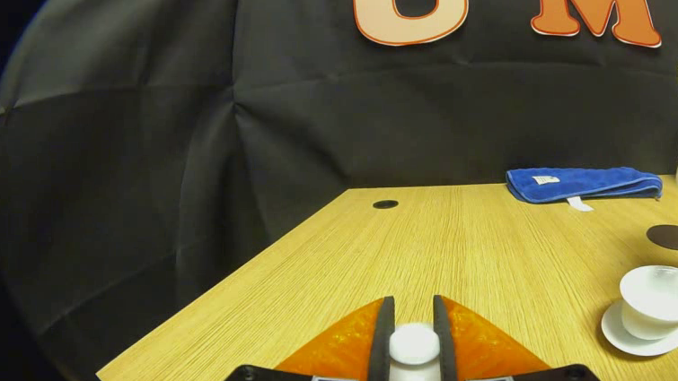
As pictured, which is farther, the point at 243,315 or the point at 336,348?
the point at 243,315

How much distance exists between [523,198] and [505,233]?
7.52 inches

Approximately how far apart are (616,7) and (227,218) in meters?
1.158

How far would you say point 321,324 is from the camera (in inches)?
10.42

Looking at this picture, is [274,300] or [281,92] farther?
[281,92]

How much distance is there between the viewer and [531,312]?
0.215 m

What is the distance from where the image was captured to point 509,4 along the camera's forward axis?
1.460ft

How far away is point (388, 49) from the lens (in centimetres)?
63.2

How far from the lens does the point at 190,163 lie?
614 millimetres

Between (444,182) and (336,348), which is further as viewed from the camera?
(444,182)

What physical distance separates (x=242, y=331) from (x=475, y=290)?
26.4 centimetres

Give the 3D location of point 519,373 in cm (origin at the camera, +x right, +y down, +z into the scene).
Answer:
(5.5, 7.3, 6.4)

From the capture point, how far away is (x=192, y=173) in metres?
0.619

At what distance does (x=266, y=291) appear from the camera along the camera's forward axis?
0.340 m

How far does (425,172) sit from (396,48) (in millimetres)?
377

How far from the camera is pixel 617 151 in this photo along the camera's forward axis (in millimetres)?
455

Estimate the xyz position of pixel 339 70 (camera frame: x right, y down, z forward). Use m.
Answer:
(-0.012, -0.353, 0.693)

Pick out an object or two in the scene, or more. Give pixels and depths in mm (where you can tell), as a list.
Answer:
- teacup lid (414, 346): 100 mm
- table (464, 249): 386 mm
- blue cloth (584, 183): 459 mm
- dark round coaster (672, 237)
